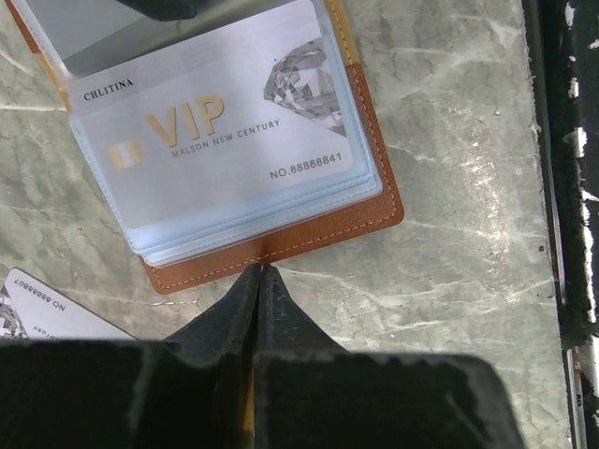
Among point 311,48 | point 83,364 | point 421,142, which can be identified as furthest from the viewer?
point 421,142

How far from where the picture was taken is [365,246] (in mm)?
158

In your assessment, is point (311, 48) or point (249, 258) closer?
point (311, 48)

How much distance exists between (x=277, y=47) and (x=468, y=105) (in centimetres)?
6.8

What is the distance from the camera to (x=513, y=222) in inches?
5.99

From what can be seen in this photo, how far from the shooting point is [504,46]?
0.134 metres

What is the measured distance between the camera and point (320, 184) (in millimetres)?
138

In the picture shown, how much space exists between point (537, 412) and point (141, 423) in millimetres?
198

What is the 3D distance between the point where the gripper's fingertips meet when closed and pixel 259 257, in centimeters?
0.9

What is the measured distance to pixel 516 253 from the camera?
156 millimetres

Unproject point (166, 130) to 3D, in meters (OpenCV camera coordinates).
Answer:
(-0.045, -0.032, 0.133)

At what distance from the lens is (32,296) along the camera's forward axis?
172 mm

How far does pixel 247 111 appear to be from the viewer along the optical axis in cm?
13.1

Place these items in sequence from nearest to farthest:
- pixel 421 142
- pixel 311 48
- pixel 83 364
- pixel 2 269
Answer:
pixel 83 364 < pixel 311 48 < pixel 421 142 < pixel 2 269

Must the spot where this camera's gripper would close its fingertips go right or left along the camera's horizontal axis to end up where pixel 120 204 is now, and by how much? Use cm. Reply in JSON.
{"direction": "left", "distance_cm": 5.1}

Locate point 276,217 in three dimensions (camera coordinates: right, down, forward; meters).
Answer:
(-0.008, -0.003, 0.144)

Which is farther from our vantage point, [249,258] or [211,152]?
[249,258]

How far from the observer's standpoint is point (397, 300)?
0.540ft

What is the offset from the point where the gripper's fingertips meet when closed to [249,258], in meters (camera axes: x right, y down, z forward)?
(-0.006, -0.005, 0.007)

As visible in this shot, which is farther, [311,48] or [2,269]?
[2,269]

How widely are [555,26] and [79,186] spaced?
178 millimetres

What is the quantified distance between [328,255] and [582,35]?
11.0 centimetres

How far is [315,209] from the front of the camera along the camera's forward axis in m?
0.143

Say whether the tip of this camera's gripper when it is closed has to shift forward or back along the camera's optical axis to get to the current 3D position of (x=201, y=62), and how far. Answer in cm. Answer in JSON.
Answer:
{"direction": "back", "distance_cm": 2.2}

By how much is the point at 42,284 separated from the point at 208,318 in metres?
0.121

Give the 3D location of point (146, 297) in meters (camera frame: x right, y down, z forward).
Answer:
(-0.066, 0.032, 0.171)

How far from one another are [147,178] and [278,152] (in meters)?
0.047
